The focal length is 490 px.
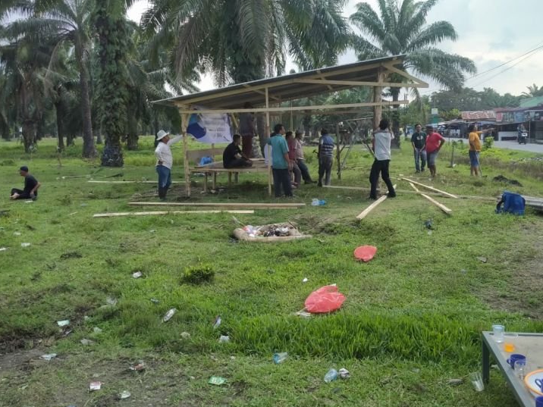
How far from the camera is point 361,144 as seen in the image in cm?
3921

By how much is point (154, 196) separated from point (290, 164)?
11.7 feet

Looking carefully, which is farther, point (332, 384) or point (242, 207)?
point (242, 207)

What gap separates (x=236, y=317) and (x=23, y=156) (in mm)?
28903

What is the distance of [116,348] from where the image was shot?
14.0 feet

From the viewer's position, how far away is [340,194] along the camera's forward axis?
38.1 feet

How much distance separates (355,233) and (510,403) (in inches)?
182

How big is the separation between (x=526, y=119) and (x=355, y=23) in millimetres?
28486

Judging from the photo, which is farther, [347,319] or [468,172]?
[468,172]

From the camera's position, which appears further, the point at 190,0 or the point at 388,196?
the point at 190,0

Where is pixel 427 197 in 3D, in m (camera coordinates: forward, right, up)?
(10.15, 3.28, 0.13)

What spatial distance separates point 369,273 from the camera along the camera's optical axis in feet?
18.9

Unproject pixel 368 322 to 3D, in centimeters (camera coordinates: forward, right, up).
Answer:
(423, 85, -104)

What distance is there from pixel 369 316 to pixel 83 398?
241cm

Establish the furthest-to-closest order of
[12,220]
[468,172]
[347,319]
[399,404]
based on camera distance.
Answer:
1. [468,172]
2. [12,220]
3. [347,319]
4. [399,404]

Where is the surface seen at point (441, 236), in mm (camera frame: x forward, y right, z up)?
(7119, 2513, -492)

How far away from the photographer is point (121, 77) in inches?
780

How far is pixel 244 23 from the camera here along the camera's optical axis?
43.2ft

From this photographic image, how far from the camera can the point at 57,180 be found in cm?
1632

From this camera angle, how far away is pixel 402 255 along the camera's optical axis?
6.31 m

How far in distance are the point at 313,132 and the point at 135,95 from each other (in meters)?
26.9

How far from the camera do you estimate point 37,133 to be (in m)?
42.2

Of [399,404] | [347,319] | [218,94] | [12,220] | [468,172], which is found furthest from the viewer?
[468,172]
